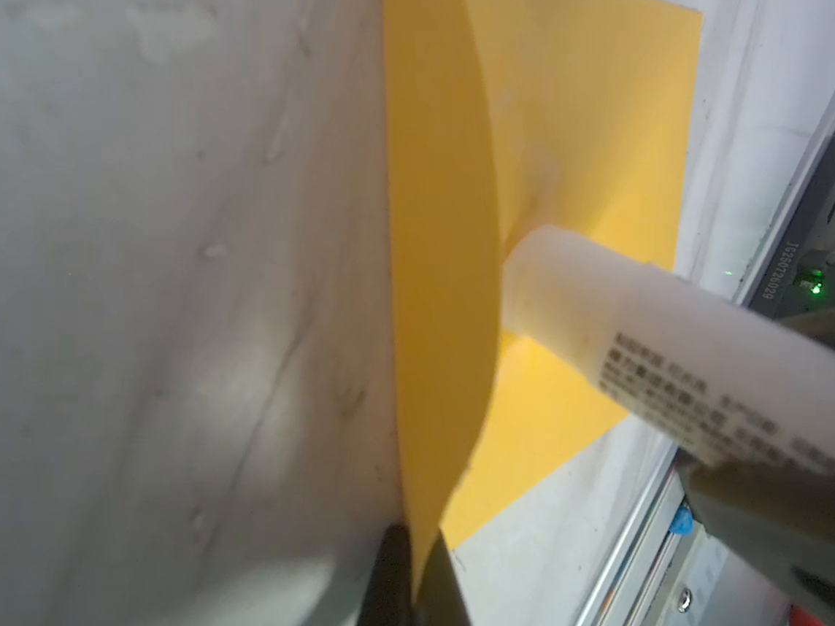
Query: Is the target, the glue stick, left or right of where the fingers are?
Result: right
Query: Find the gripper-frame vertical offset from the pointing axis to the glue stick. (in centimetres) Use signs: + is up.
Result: 4.0
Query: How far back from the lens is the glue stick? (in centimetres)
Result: 7.5
